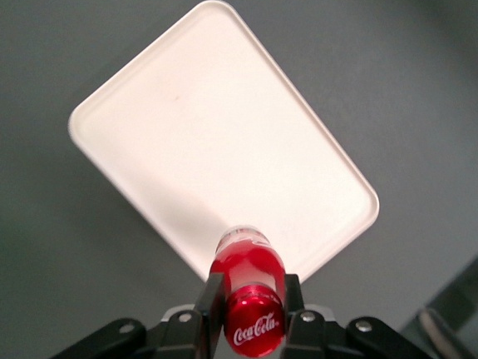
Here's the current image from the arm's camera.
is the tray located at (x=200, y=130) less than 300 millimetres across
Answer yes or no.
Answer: yes
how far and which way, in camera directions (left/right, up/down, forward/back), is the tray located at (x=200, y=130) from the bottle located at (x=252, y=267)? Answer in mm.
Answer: left: 79 millimetres, up: 109 millimetres, forward: 247 millimetres
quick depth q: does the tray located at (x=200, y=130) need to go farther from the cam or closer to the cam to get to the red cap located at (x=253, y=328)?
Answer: closer
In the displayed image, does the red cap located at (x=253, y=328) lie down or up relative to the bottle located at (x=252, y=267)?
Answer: down
